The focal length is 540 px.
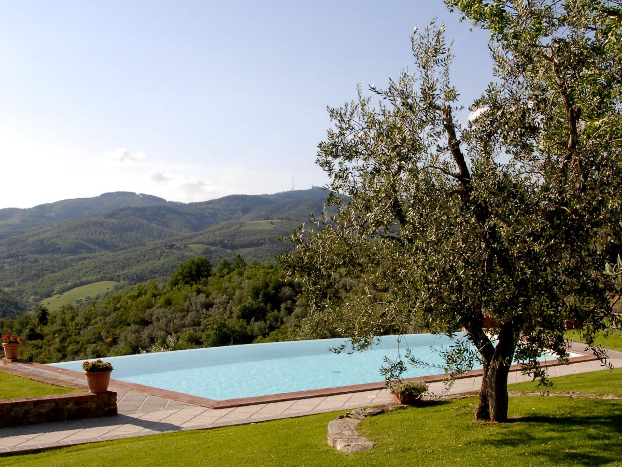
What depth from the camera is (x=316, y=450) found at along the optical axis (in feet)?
23.0

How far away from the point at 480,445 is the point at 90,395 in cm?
701

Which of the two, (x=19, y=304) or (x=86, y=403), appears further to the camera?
(x=19, y=304)

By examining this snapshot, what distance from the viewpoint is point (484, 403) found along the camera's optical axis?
7.50 metres

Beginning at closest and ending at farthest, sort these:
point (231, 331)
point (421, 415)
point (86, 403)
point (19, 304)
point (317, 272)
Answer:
point (317, 272) < point (421, 415) < point (86, 403) < point (231, 331) < point (19, 304)

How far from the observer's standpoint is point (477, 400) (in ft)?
30.3

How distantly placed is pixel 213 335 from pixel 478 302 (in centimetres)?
1699

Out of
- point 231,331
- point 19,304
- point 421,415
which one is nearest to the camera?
point 421,415

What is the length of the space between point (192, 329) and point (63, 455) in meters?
14.8

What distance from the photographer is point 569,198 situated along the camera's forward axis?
520 centimetres

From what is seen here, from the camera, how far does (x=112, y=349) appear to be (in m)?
21.8

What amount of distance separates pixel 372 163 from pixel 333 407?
5.66 m

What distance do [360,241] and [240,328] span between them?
16.9 m

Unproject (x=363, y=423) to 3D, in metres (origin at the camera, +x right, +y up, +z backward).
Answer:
(0.79, -2.88, -8.16)

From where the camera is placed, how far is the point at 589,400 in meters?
8.50

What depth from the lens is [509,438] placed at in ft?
21.6

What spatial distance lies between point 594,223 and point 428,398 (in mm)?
5529

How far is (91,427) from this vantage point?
940 cm

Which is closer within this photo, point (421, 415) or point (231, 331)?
point (421, 415)

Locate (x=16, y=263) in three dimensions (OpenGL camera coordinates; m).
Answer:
(-39.50, -4.07, -72.95)

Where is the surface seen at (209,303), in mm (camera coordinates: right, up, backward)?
(-4656, -3230, -24820)

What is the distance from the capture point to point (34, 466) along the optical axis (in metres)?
7.03

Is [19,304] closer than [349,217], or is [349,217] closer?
[349,217]
